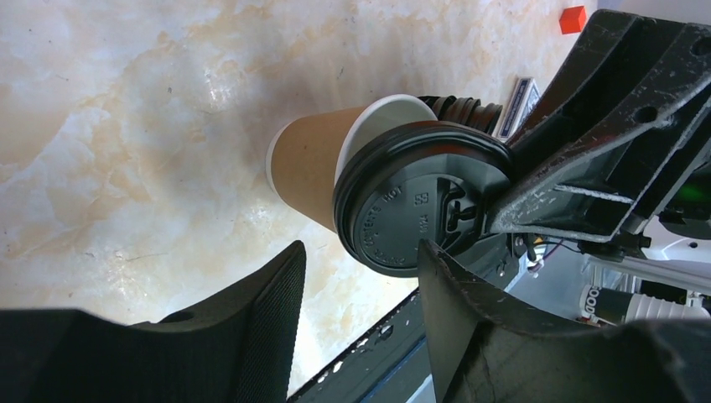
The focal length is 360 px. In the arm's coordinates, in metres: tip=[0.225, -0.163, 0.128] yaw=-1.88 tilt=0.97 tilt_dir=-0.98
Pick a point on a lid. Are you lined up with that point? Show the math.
Lid: at (421, 180)
Going straight down, the gripper lands at: (239, 209)
Gap right in the image ≈ 0.028 m
Gap up in the image ≈ 0.027 m
Image right, in the arm's axes = (cos(yaw), sin(yaw)) = (cos(-1.88), sin(-1.88)) = (-0.304, -0.953)
Image up, in the arm's axes = (-sin(yaw), cos(yaw)) = (0.953, -0.304)
Move = gap right · image right + gap up · image up = 0.028 · (-0.304, -0.953) + 0.027 · (0.953, -0.304) = (0.017, -0.035) m
New position = tip + move = (0.225, -0.163) + (0.017, -0.035) = (0.242, -0.198) m
Length of the move = √(0.017² + (-0.035)²) = 0.039 m
Lined up (within 0.02 m)? 0.039 ≥ 0.02, so no
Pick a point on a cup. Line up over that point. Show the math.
Cup: at (317, 143)
Going straight down, the gripper lands at: (239, 209)
Gap right in the image ≈ 0.017 m
Gap up in the image ≈ 0.043 m
Image right, in the arm's axes = (cos(yaw), sin(yaw)) = (cos(-1.88), sin(-1.88)) = (-0.304, -0.953)
Image up, in the arm's axes = (-sin(yaw), cos(yaw)) = (0.953, -0.304)
Move = gap right · image right + gap up · image up = 0.017 · (-0.304, -0.953) + 0.043 · (0.953, -0.304) = (0.036, -0.029) m
New position = tip + move = (0.225, -0.163) + (0.036, -0.029) = (0.261, -0.192) m
Length of the move = √(0.036² + (-0.029)²) = 0.046 m
Lined up to begin with (within 0.02 m)? 0.046 ≥ 0.02, so no
